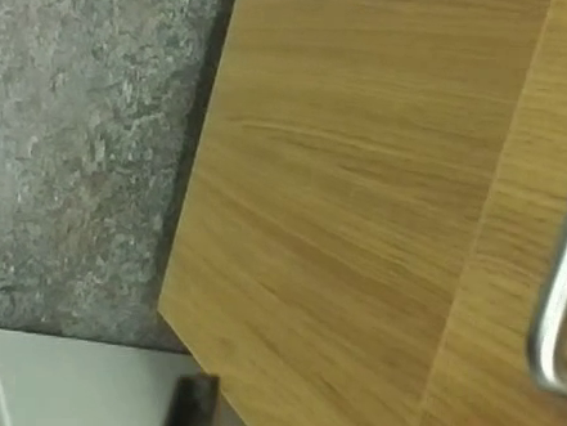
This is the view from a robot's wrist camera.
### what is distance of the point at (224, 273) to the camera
69.8 cm

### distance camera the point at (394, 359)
45.5 cm

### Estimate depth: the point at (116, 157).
91.8 cm

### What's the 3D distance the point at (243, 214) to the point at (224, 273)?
4.8 cm

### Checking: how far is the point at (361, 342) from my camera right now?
48.7 cm

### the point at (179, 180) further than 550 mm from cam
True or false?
True

